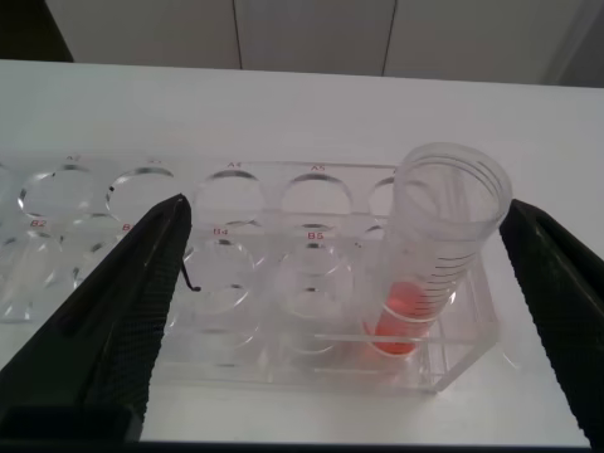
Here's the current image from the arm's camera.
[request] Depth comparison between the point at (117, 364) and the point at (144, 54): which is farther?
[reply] the point at (144, 54)
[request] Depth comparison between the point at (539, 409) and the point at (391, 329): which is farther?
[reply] the point at (539, 409)
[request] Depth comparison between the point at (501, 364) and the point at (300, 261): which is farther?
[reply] the point at (501, 364)
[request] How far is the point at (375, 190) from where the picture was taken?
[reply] 17.5 cm
